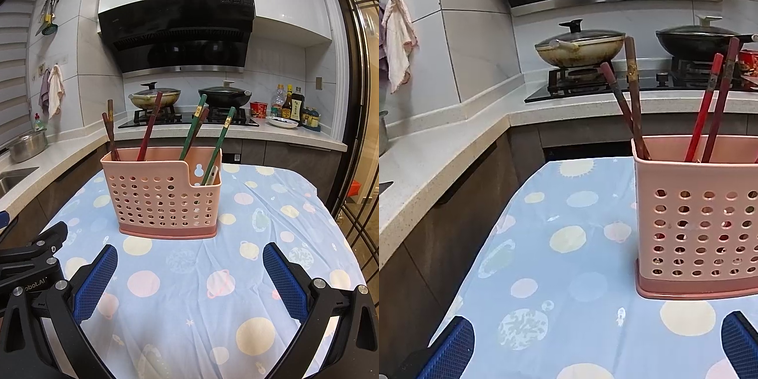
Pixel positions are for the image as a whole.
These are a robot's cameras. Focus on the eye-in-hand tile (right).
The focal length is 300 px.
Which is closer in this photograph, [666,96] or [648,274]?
[648,274]

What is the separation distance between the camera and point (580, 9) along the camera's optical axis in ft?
3.839

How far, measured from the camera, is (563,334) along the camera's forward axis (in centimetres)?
26.0

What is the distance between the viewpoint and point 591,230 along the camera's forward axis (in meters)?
0.395

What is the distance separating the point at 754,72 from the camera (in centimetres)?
101.4

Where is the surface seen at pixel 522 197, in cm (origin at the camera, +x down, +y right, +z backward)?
(1.2, -7.7, -50.9)

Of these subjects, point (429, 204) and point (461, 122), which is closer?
point (429, 204)

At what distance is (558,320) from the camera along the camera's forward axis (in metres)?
0.276

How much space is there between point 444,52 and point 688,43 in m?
0.757

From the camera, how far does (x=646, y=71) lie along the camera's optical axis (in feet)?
3.772

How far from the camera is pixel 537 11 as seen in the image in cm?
116.4

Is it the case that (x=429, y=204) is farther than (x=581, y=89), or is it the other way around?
(x=581, y=89)

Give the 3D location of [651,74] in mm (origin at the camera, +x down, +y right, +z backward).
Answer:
(-440, 299, -1053)

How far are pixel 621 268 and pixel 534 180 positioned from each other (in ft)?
0.918

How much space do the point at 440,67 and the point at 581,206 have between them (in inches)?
26.37

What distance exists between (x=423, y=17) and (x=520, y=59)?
25.23 inches

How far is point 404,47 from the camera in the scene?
75.4cm

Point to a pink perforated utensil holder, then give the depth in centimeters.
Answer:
(722, 227), 23.0 centimeters

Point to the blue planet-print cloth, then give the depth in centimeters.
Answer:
(584, 350), 24.1 centimeters
